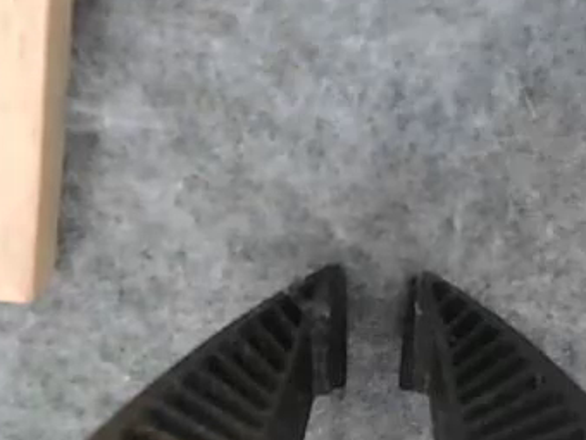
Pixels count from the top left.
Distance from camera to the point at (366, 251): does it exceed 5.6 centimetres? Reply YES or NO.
YES.
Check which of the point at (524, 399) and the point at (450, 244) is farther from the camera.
The point at (450, 244).
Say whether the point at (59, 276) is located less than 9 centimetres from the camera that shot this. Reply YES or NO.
NO.
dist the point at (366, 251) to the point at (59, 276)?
About 4.6 centimetres.
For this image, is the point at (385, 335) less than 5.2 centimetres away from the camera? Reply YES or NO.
NO.
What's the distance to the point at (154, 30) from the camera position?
About 10.8 centimetres.
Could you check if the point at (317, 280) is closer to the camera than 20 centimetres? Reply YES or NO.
YES.
